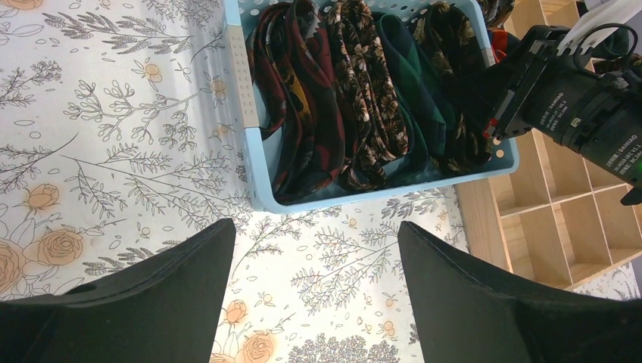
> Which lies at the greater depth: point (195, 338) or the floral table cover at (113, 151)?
The floral table cover at (113, 151) is more distant.
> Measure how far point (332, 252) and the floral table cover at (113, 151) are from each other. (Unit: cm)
It comes to 21.7 cm.
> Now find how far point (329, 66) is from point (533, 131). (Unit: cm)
31.8 cm or so.
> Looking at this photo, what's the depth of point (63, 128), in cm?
Around 25.1 cm.
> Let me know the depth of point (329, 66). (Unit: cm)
About 29.3 cm.
